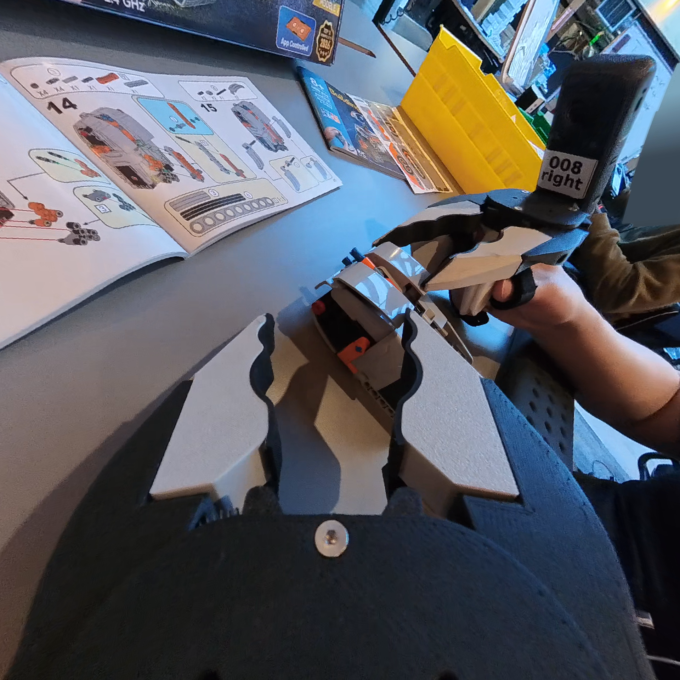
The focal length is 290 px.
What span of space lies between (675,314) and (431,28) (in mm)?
4503

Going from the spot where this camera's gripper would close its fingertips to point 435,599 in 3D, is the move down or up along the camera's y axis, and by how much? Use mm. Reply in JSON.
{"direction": "down", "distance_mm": 54}

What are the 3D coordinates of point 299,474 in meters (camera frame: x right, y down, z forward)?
(-0.020, 0.067, 0.143)

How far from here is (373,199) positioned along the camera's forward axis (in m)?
0.30

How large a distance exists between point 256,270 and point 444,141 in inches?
18.35

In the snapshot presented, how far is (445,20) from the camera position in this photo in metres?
3.31

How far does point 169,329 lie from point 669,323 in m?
1.45

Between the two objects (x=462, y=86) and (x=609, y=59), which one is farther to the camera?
(x=462, y=86)

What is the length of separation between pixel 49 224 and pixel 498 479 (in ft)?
0.58

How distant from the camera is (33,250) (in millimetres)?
109

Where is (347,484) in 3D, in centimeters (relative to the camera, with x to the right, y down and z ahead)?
(0.4, 7.8, 15.4)

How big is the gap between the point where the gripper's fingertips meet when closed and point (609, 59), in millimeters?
220

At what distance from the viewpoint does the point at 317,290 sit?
0.20 metres

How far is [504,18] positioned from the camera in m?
3.63

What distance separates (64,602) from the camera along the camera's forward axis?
46mm

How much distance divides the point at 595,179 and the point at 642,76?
57mm

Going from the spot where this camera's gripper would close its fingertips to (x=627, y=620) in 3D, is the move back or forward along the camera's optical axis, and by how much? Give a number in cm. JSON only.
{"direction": "back", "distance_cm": 10.9}

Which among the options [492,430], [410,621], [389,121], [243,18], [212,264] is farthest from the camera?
[389,121]

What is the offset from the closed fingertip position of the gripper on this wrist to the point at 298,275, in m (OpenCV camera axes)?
(-0.028, -0.031, 0.046)

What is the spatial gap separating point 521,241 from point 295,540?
21.3 cm

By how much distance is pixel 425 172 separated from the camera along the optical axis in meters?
0.41

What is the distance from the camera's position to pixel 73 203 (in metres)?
0.12

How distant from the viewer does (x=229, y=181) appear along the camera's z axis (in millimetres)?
189

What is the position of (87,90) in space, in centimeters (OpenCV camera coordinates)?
(-13.8, -13.6, 15.6)

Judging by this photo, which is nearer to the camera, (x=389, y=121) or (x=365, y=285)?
(x=365, y=285)

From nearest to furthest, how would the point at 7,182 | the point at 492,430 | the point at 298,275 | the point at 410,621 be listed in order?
the point at 410,621 → the point at 492,430 → the point at 7,182 → the point at 298,275

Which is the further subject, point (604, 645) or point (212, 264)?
point (212, 264)
